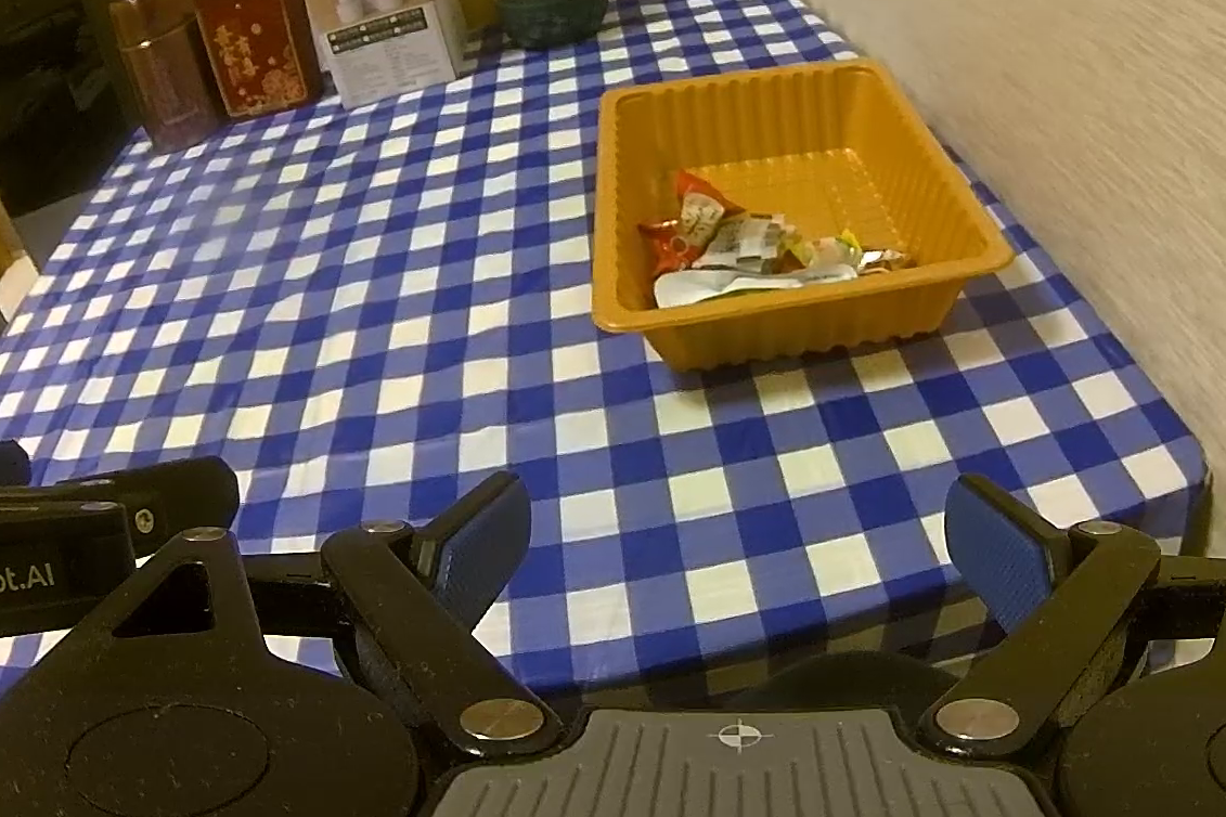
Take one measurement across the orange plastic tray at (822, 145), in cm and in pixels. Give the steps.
Physical span ~ 21.2 cm
Edge pixels: (596, 238), (965, 182)
Apparent span = sqrt((965 - 596)**2 + (238 - 182)**2) = 373 px
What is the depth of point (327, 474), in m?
0.405
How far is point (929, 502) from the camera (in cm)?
36.3
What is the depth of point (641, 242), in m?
0.491
